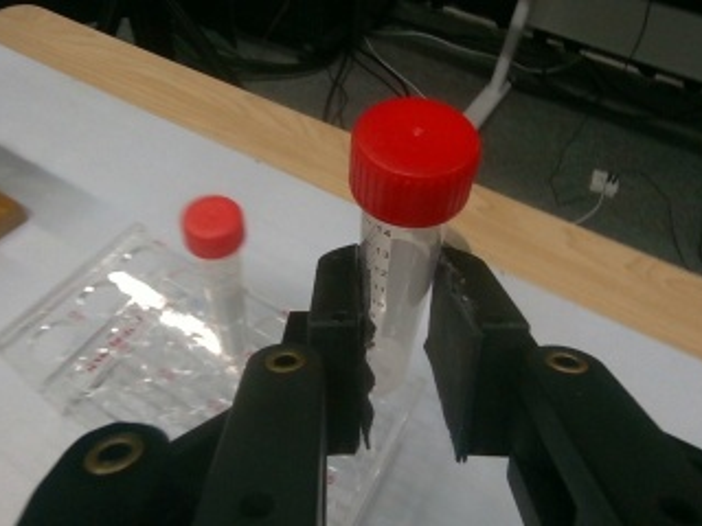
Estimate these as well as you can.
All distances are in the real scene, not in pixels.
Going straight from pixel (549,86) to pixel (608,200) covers 577 millimeters.
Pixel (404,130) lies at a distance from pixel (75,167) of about 362 millimeters.
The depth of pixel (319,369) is 68 millimeters.
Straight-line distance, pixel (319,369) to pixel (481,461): 206 millimeters.
